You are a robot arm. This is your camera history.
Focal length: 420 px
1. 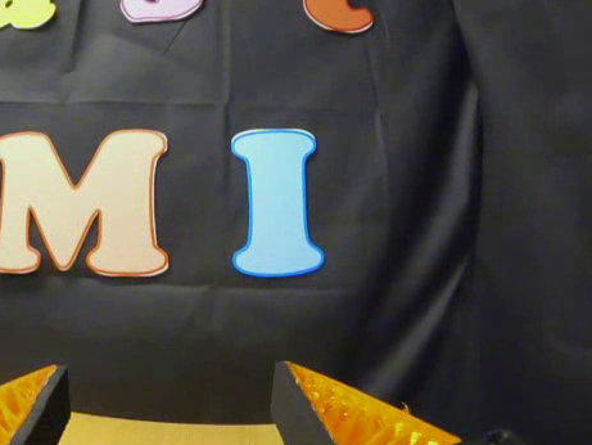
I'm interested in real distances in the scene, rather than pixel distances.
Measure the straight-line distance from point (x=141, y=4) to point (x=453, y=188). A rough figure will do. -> 86cm
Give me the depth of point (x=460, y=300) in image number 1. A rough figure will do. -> 90cm
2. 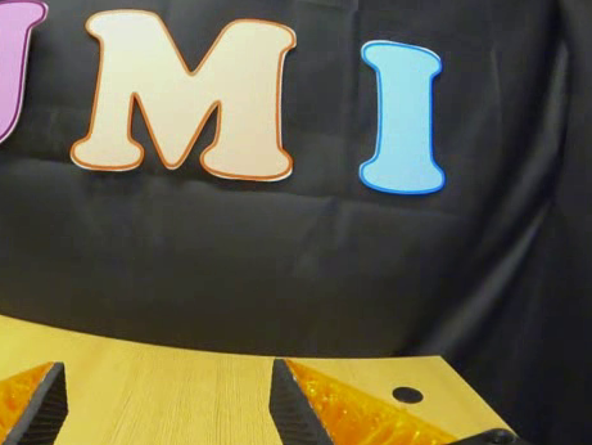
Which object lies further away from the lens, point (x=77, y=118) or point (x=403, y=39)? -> Point (x=403, y=39)
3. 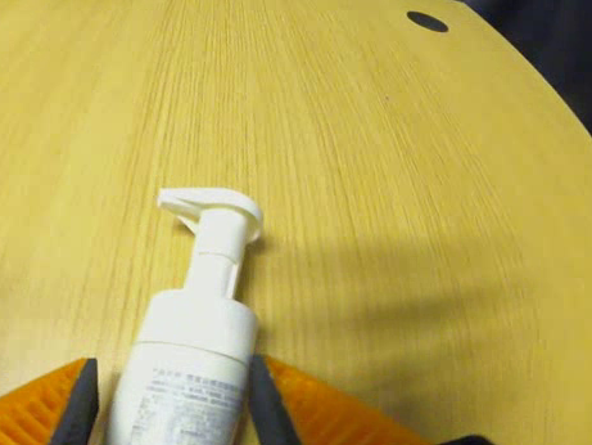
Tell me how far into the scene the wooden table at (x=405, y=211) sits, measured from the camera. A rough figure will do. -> 26cm
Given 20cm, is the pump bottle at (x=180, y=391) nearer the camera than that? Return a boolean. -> True
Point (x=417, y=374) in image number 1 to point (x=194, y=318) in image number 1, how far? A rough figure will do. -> 55cm
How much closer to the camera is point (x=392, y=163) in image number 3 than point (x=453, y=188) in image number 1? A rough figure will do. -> 60cm
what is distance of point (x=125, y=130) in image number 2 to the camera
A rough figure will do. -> 64cm
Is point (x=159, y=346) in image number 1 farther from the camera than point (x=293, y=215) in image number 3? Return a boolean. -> True
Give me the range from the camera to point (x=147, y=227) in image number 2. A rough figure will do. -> 68cm
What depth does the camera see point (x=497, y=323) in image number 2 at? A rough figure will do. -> 92cm
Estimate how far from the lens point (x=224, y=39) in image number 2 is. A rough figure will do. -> 66cm
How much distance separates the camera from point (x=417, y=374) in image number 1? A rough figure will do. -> 89cm
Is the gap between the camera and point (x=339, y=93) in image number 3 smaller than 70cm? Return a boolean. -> True
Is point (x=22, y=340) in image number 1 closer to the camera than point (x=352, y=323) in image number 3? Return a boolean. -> False
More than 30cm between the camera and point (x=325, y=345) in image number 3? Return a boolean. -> False
